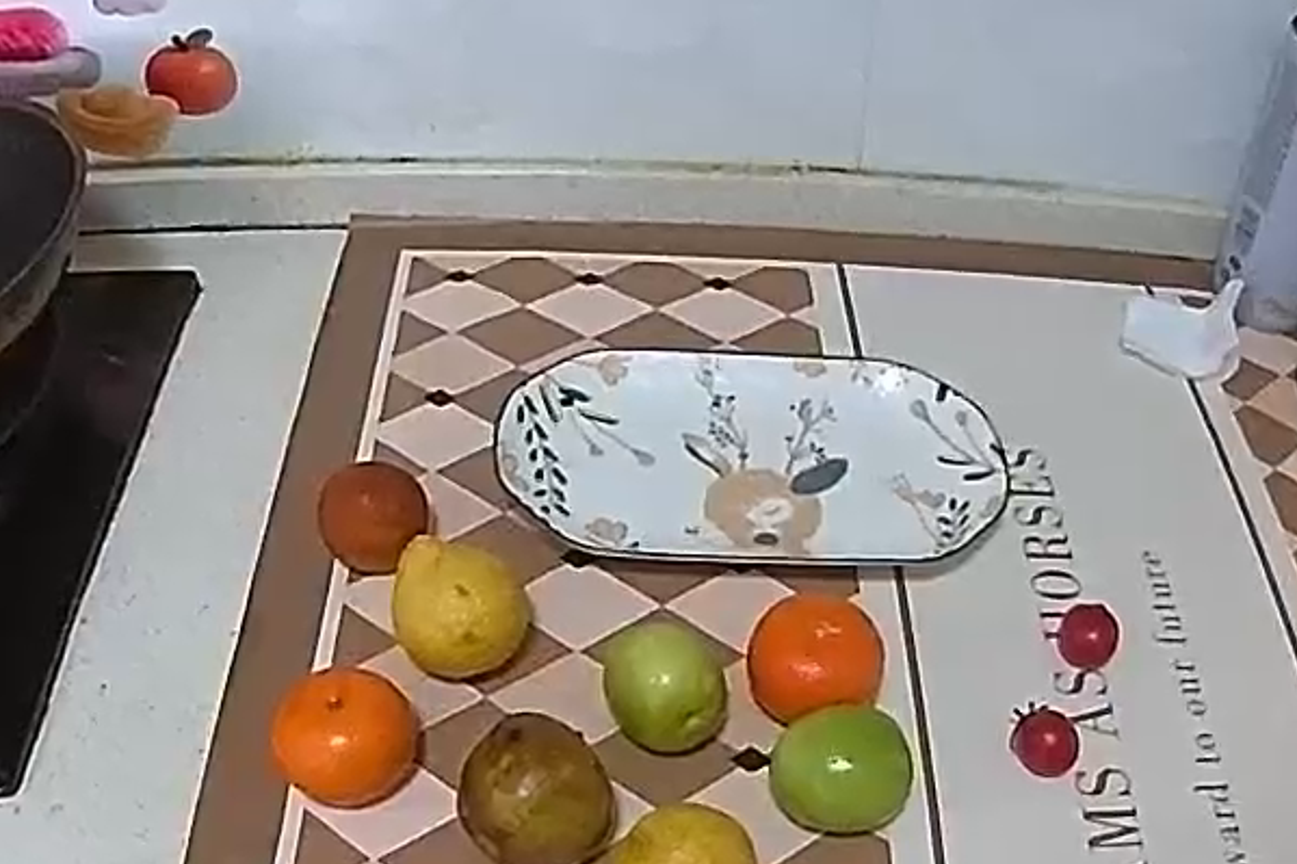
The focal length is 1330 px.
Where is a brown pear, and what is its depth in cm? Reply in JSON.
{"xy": [538, 791], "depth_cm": 51.6}
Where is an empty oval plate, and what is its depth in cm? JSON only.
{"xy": [750, 462], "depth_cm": 70.5}
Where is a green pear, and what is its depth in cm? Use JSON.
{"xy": [667, 683], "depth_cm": 56.2}
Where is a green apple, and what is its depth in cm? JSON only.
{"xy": [841, 769], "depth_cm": 53.6}
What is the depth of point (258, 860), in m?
0.558
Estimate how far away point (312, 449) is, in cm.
73.6
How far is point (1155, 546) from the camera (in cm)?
66.3
